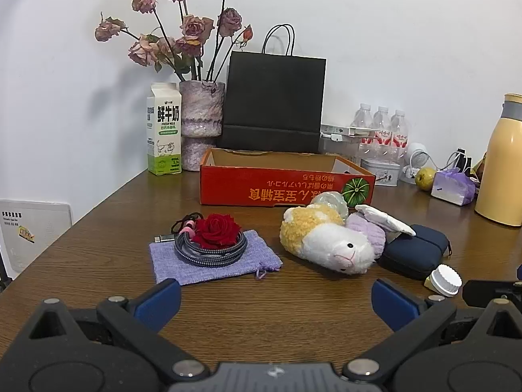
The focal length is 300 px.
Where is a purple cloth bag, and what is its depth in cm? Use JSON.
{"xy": [214, 273], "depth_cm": 30.9}
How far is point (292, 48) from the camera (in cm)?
79.3
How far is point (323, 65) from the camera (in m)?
0.70
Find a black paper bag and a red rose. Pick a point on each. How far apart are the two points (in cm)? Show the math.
Black paper bag: pixel (275, 100), depth ≈ 73.4 cm
Red rose: pixel (216, 230), depth ≈ 34.8 cm
Difference in the image plane ≈ 30.8 cm
Depth difference = 73.4 - 34.8 = 38.6 cm
Distance = √(difference in the image plane² + depth difference²) = √(30.8² + 38.6²) = 49.4 cm
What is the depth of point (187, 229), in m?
0.37
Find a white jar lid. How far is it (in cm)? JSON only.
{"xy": [444, 280], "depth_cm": 28.8}
